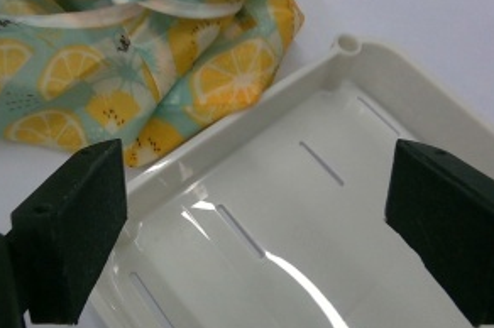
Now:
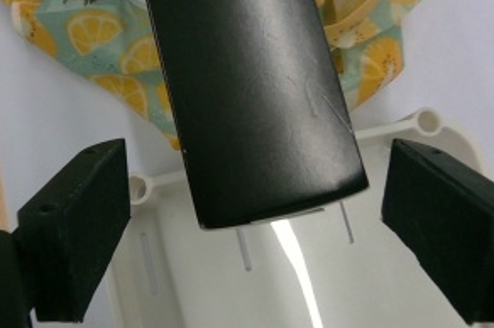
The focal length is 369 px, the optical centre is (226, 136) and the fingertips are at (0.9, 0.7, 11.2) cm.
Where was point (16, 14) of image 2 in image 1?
out of view
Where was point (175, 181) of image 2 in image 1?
[146, 184]
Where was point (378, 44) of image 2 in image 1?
out of view
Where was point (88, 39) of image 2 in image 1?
out of view
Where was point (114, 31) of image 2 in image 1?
[22, 57]
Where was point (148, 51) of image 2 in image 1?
[65, 65]
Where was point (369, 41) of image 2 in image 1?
out of view
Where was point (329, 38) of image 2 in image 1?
out of view
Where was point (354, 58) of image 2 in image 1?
[260, 10]
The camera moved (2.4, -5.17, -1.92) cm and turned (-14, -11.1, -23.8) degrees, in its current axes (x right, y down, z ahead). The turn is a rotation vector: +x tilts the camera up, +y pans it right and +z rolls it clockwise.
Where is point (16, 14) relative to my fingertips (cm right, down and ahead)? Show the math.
Same point in image 1: out of view, so can't triangulate
Depth by eye: about 19.4 cm
Right of the camera: about -11.2 cm
Down from the camera: about -6.5 cm
Offset = (right, down, depth) - fingertips = (-11.2, -6.5, 19.4) - (0.9, 0.7, 11.2) = (-12.1, -7.2, 8.2) cm
Would closing now pinch that exact spot? no
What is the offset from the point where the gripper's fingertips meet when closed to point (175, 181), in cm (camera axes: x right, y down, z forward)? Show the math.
Same point in image 1: (146, 184)
Lens distortion: small
Corrected for the turn = (146, 184) rotated by (14, 11.1, 23.8) degrees = (223, 74)
Disparity in y = 74 - 181 = -107 px
Pixels from centre = 74 - 136 = -62 px
Depth = (focal length * move down - pixels from centre * move ahead) / disparity = (369 * (-5.17) - (-62) * (-1.92)) / (-107) = (-1907.73 - 119.04) / (-107) = -2026.77 / (-107) = 18.9 cm
Right of the camera = (x - centre x) * depth / focal length = (175 - 226) * 18.9 / 369 = -2.6 cm
Down from the camera = (y - centre y) * depth / focal length = (181 - 136) * 18.9 / 369 = 2.3 cm
Offset = (right, down, depth) - fingertips = (-2.6, 2.3, 18.9) - (0.9, 0.7, 11.2) = (-3.5, 1.6, 7.7) cm
Would closing now pinch that exact spot? no
